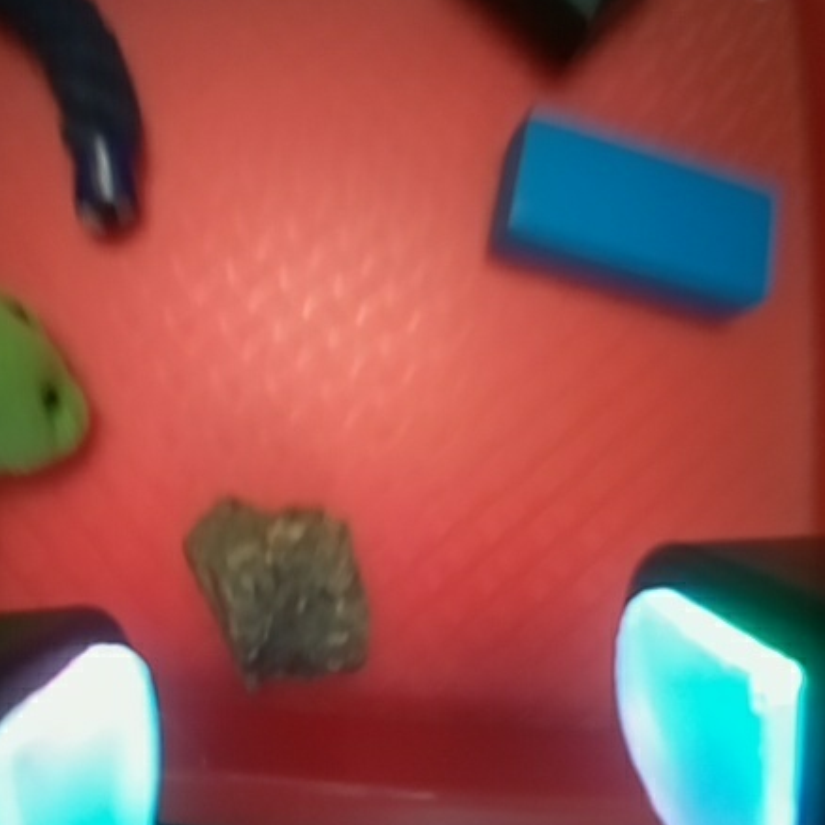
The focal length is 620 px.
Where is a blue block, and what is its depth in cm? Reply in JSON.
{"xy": [599, 208], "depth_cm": 12.5}
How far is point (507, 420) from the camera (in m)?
0.131
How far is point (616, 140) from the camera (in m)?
0.127
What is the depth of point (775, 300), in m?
0.140
